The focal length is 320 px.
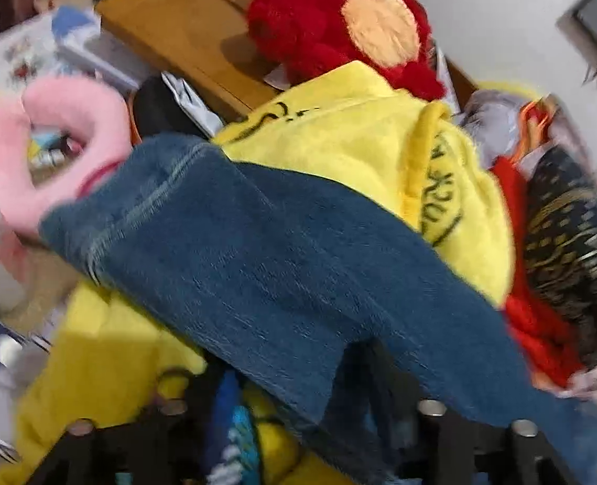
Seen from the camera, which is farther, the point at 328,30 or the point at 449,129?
the point at 328,30

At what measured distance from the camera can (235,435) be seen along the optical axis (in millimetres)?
96

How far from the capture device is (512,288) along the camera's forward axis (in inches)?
9.35

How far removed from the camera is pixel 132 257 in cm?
10.8

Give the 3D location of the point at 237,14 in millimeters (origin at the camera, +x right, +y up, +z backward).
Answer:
(-76, 286, -325)

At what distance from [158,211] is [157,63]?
9.57 inches

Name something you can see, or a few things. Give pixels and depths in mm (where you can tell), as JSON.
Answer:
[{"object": "red plush toy", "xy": [334, 22], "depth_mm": 259}, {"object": "yellow garment", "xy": [355, 138], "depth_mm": 187}, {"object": "pink ring pillow", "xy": [40, 148]}]

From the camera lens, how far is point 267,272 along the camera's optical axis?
116 mm

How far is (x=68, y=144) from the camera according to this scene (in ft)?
0.875

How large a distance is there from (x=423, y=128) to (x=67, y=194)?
10.58 inches

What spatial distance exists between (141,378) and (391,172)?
168 millimetres

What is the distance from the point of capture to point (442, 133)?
0.691 ft

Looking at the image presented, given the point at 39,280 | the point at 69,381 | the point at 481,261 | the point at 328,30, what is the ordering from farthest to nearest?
the point at 328,30
the point at 39,280
the point at 481,261
the point at 69,381

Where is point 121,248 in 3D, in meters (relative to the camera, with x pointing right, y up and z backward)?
(-0.067, -0.001, -0.109)

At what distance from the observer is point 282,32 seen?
0.801ft

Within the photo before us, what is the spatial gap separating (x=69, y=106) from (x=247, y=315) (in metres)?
0.310

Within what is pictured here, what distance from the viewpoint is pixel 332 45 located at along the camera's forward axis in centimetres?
26.5
